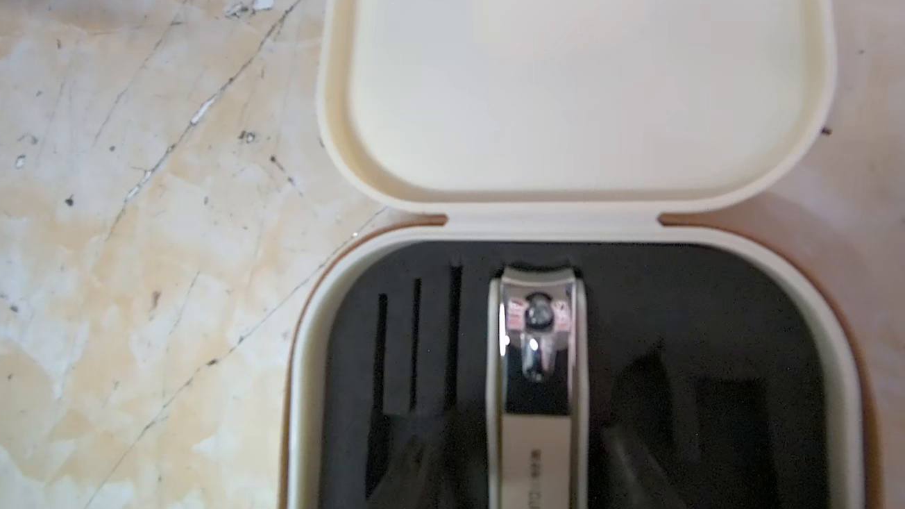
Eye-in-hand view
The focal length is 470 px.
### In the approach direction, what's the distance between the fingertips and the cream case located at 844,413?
Approximately 0.7 cm.

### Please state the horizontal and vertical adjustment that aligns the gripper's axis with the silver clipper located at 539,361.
Right: 0.5 cm; up: 2.1 cm.

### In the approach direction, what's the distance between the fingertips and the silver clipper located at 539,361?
Approximately 0.8 cm.

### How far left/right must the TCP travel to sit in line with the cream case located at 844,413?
Right: 6.8 cm.

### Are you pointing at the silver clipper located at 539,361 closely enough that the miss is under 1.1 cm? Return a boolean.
False

